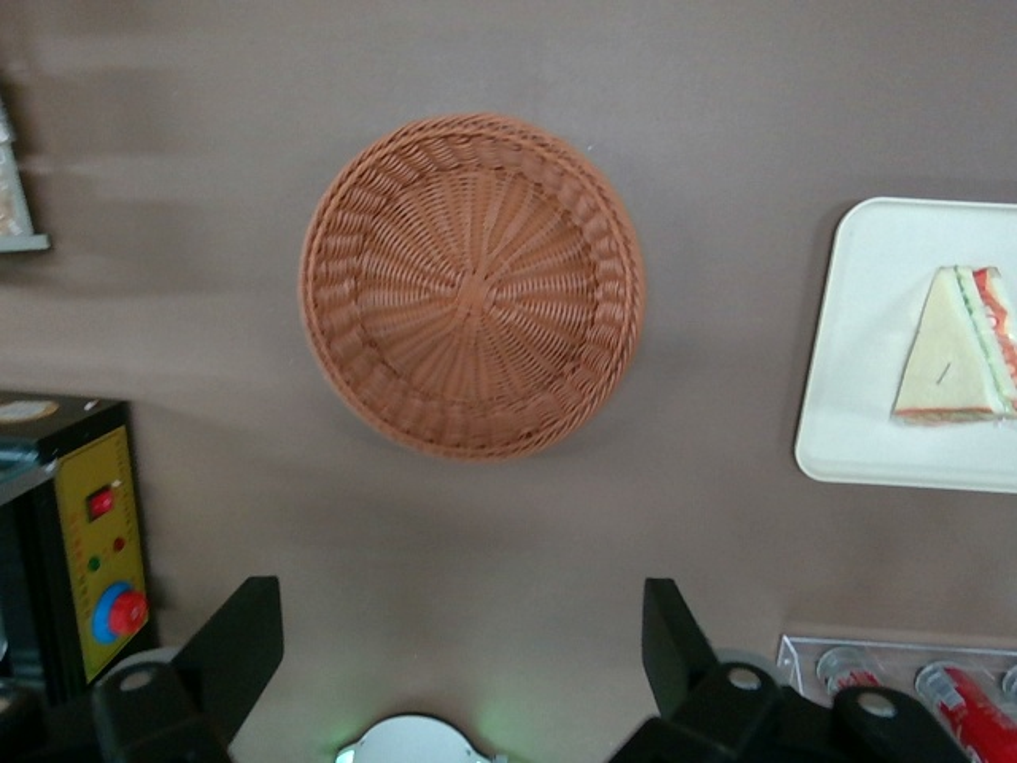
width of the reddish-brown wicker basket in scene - 29 cm
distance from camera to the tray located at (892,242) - 54 cm
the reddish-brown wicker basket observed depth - 55 cm
